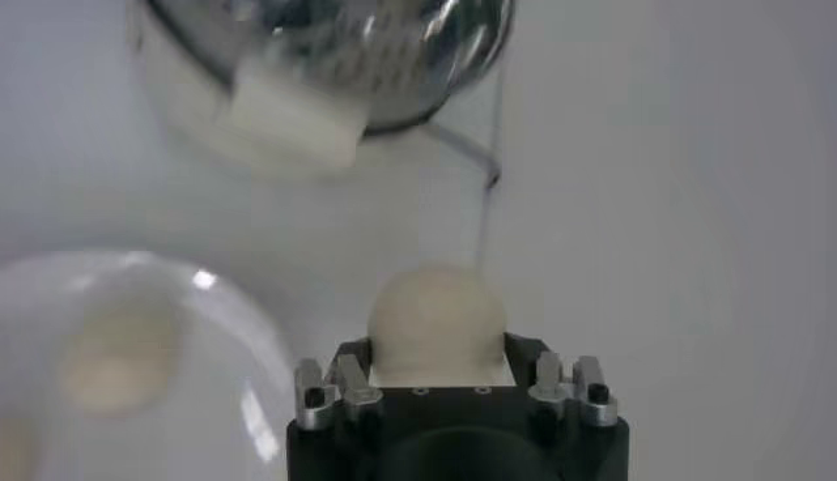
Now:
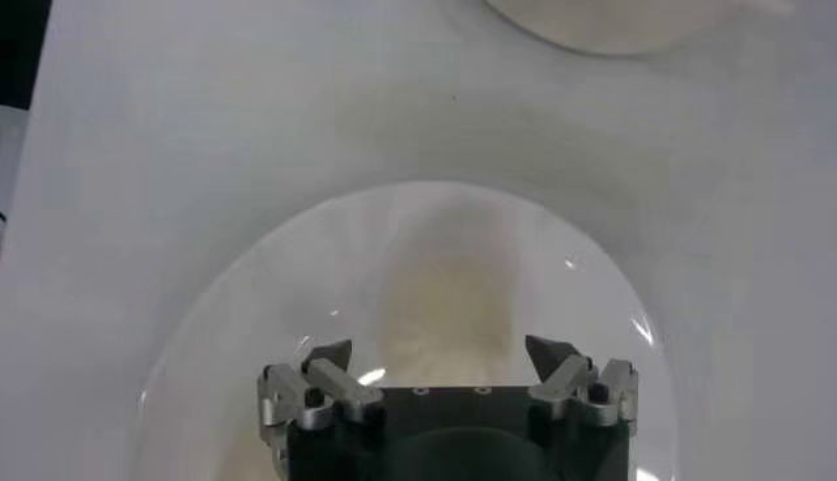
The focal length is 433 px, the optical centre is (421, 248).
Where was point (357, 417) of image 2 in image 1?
on the gripper
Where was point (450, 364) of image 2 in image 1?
[136, 366]
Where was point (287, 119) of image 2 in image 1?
[16, 181]
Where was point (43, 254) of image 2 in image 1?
out of view
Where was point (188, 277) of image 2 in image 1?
out of view
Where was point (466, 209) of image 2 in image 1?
[155, 255]
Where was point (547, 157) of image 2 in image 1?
[238, 225]
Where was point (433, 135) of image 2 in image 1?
[146, 203]
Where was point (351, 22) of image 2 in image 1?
[86, 120]
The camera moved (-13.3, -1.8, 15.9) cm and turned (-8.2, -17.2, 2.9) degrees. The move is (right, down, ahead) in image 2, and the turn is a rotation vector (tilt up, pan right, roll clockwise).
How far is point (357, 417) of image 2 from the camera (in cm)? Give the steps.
Same point in image 1: it moves with the camera, so can't triangulate
Depth ≈ 14.8 cm
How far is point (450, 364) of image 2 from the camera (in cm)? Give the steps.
Same point in image 1: (136, 366)
Lens distortion: small
Corrected for the turn = (136, 366) rotated by (8.2, 17.2, -2.9) degrees = (304, 300)
Parallax in x = 304 − 450 = -146 px
Pixels from centre = 304 − 421 = -117 px
Depth = (focal length × move right − pixels from centre × move ahead) ÷ parallax = (433 × (-13.3) − (-117) × 15.9) ÷ (-146) = (-5758.9 − (-1860.3)) ÷ (-146) = -3898.6 ÷ (-146) = 26.7 cm
